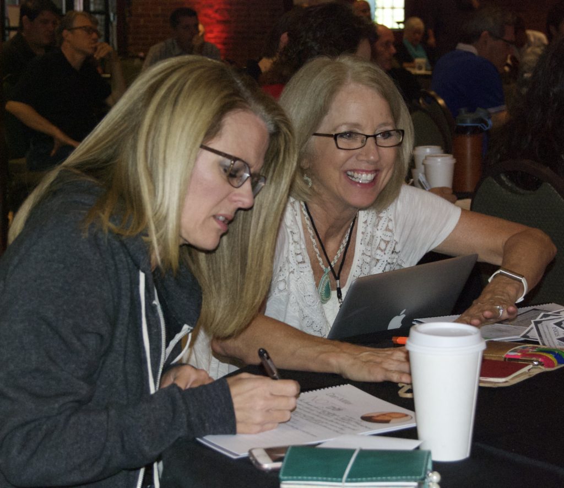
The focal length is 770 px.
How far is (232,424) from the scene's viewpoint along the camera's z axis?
1185 mm

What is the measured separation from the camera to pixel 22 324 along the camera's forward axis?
1.08 m

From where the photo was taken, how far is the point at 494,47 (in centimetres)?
545

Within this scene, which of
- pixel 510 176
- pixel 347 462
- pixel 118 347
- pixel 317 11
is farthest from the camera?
pixel 317 11

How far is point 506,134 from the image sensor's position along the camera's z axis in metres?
2.78

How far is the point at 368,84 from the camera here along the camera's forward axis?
81.4 inches

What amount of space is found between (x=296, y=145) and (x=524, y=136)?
4.55ft

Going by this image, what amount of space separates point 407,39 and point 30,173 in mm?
7393

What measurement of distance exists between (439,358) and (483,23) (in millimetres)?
4884

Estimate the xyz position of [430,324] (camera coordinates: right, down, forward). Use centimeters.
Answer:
(21, 11, 109)

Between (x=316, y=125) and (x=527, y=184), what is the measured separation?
0.81 metres

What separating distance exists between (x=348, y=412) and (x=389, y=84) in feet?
3.71

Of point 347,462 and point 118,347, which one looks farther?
point 118,347

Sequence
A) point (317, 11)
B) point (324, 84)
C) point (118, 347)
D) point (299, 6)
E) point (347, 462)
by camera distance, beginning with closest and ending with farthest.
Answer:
1. point (347, 462)
2. point (118, 347)
3. point (324, 84)
4. point (317, 11)
5. point (299, 6)

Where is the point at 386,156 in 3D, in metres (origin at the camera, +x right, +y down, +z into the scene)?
(0.29, -0.24, 2.11)

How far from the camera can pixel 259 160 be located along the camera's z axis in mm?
1422

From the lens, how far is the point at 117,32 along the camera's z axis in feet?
38.1

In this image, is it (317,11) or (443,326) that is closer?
(443,326)

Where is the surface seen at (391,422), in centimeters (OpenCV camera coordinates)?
(17, 28, 121)

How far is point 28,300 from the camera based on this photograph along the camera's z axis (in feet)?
3.59

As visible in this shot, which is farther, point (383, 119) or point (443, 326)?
point (383, 119)

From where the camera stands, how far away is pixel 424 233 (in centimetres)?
230

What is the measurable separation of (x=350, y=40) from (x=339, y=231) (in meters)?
1.30
